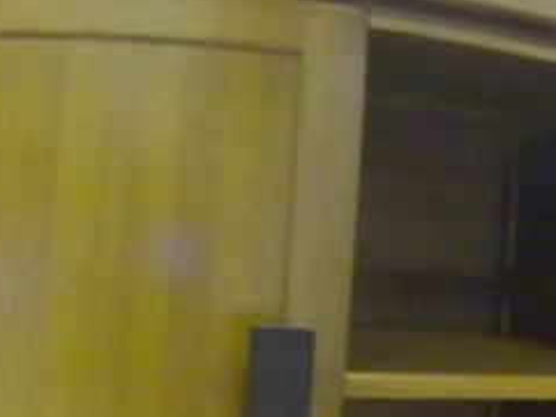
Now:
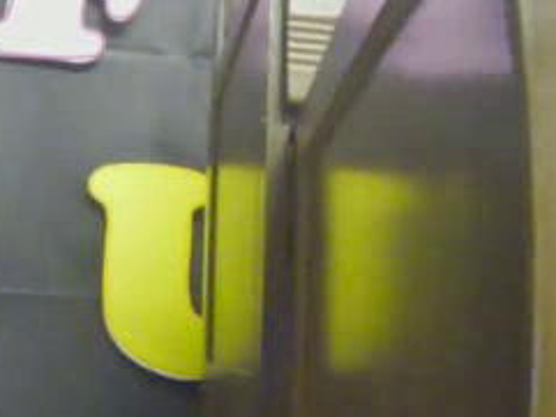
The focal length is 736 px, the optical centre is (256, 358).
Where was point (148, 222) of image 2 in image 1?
out of view
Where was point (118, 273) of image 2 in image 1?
out of view
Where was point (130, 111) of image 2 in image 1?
out of view
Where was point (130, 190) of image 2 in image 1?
out of view
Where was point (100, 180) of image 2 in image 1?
out of view
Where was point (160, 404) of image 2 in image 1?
out of view
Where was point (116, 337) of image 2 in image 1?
out of view
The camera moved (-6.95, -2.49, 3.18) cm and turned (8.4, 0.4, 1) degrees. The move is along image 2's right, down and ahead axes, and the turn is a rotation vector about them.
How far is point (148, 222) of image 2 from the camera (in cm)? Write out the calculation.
Same point in image 1: out of view, so can't triangulate
Depth ~ 78.9 cm
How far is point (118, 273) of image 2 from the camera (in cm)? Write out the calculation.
Same point in image 1: out of view, so can't triangulate
Depth ~ 78.2 cm
